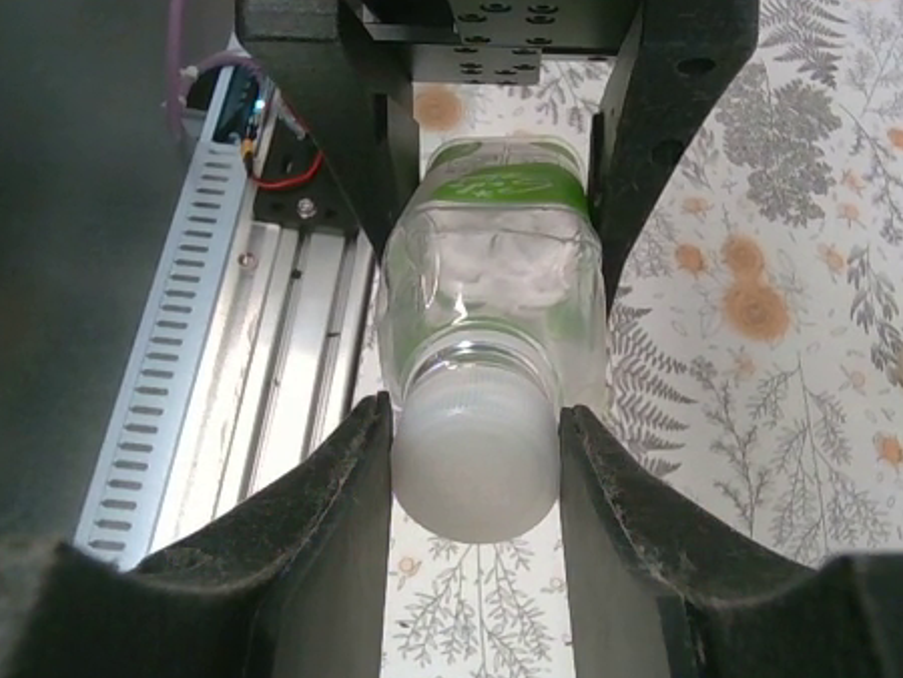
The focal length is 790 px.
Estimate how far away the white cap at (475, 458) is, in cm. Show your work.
Real size ~ 3.4 cm
Edges: (475, 364), (475, 542)
Size in the image = 542 - 364 = 178 px
Distance = focal length * real size / size in the image = 790 * 3.4 / 178 = 15.1 cm
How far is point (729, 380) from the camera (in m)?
0.505
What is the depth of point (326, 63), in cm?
15.9
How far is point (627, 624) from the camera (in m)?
0.079
